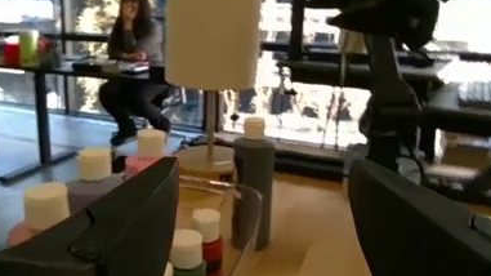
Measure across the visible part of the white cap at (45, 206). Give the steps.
True size ≈ 2.6 cm
Edge pixels: (25, 206), (67, 206)
Size in pixels = 67 − 25 = 42 px
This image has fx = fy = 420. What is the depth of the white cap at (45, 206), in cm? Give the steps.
Distance from the camera = focal length × true size / size in pixels = 420 × 2.6 / 42 = 26.0 cm
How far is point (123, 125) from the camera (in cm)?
300.0
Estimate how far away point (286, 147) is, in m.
0.86
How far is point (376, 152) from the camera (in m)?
0.70
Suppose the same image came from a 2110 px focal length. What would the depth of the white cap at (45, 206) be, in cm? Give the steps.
Distance from the camera = focal length × true size / size in pixels = 2110 × 2.6 / 42 = 130.6 cm
